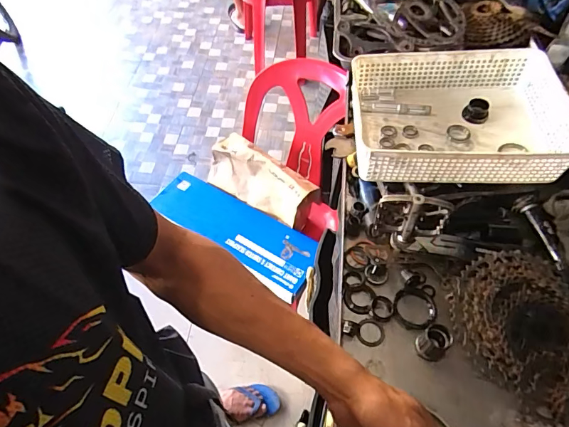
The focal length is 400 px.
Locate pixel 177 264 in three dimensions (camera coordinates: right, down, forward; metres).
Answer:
(-0.111, 0.053, 0.411)

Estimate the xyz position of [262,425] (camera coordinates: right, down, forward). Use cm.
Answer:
(-7.0, 67.0, 127.1)

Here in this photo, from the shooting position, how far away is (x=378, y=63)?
75.9cm

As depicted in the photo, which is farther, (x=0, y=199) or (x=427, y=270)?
(x=427, y=270)

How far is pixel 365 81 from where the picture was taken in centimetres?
80.0

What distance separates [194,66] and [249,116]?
1.304 m

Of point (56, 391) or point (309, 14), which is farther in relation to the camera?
point (309, 14)

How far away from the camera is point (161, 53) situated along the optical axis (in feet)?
7.664

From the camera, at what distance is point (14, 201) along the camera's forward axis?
8.60 inches

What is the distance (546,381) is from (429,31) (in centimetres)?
64.3

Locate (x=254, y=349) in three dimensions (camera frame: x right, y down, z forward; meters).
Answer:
(-0.032, 0.146, 0.429)

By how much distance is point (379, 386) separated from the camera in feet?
1.301

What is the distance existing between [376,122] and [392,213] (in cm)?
18.8

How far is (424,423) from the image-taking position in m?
0.379

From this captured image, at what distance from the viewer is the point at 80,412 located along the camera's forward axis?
0.251m

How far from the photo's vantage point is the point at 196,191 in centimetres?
122.0

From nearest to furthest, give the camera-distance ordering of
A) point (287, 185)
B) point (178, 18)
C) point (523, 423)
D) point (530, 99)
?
1. point (523, 423)
2. point (530, 99)
3. point (287, 185)
4. point (178, 18)

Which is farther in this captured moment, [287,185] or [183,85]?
[183,85]

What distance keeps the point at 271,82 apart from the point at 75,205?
0.925m

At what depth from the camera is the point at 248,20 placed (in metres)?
2.356

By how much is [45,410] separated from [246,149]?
924 mm

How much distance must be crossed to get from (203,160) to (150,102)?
556mm

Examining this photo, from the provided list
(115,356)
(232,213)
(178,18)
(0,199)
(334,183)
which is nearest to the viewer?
(0,199)
